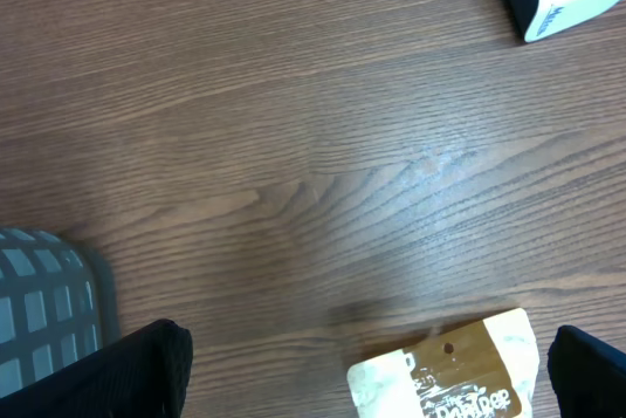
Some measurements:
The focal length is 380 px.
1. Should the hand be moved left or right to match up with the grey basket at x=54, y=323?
Left
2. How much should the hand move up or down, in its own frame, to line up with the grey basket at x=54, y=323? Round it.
Down: 9 centimeters
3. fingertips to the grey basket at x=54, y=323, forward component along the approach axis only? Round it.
11 centimeters
